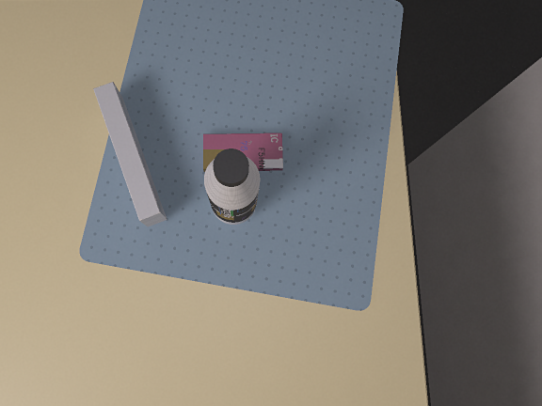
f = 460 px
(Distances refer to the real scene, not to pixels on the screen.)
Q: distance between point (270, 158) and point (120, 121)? 17.0 cm.
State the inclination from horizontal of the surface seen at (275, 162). 1 deg.
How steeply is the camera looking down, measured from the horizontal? 78 deg.
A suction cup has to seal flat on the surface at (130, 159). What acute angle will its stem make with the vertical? 0 deg.
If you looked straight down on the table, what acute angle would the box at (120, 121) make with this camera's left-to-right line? 68 deg.
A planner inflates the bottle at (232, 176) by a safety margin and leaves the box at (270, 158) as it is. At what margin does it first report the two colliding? 1.0 cm.
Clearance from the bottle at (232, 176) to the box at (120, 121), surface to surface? 5.2 cm.
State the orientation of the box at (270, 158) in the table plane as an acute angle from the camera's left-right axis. 2 deg.
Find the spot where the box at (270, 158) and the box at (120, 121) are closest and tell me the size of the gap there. 5.8 cm.
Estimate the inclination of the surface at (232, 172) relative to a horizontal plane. 0 deg.
